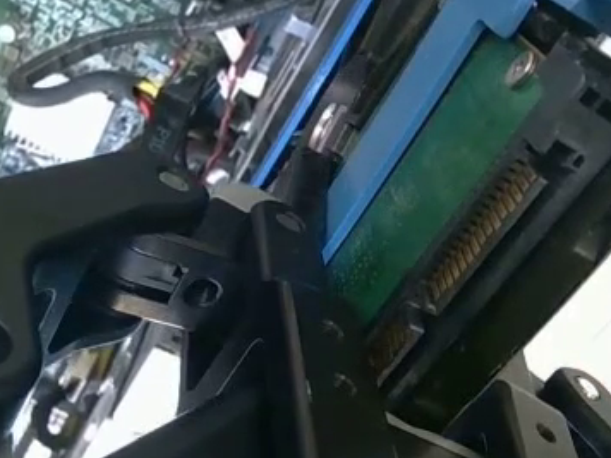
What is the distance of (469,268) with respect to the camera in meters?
0.098

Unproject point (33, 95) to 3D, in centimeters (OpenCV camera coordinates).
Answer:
(-7.4, -3.6, 18.8)

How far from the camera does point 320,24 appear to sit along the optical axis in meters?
0.226

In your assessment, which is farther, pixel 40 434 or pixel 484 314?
pixel 40 434

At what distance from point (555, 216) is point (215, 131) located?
237 mm

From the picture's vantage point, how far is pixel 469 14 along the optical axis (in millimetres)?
113

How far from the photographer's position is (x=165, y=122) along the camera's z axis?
15.6 cm

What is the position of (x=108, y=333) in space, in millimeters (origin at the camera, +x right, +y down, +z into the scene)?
(-29, 16, 103)

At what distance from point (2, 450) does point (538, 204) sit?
7.1 cm

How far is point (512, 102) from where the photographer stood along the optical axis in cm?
9.7

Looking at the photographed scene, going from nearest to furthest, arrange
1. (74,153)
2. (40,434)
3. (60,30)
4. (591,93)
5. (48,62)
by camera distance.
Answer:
1. (591,93)
2. (48,62)
3. (60,30)
4. (74,153)
5. (40,434)

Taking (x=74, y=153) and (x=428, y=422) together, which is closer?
(x=428, y=422)

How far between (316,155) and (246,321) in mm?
65

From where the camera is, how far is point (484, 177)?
0.316 ft

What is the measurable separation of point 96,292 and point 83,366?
345 mm

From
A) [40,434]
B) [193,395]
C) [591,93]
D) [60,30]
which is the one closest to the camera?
[591,93]

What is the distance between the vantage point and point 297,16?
0.818 ft

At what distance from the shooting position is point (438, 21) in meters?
0.122

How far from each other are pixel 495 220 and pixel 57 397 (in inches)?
15.17

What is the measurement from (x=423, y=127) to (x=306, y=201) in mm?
30

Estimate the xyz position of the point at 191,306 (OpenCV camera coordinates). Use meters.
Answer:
(-0.018, 0.012, 0.108)

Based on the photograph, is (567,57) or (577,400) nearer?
(567,57)

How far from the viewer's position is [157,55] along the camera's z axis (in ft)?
1.124
